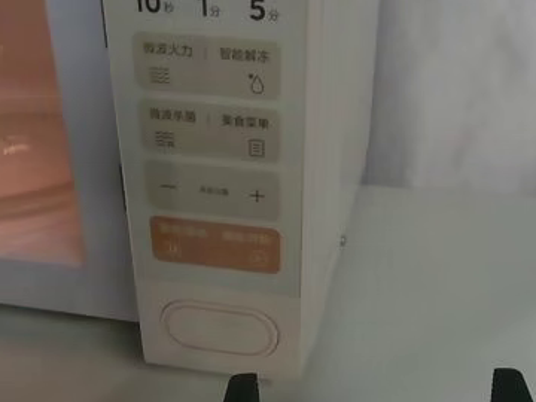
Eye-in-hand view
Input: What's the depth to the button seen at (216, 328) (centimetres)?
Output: Approx. 27.9 centimetres.
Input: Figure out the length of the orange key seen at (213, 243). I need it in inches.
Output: Approx. 2.3 inches.
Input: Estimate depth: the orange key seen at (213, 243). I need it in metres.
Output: Approx. 0.258 metres.
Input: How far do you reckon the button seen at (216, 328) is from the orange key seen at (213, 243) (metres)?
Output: Approx. 0.047 metres.
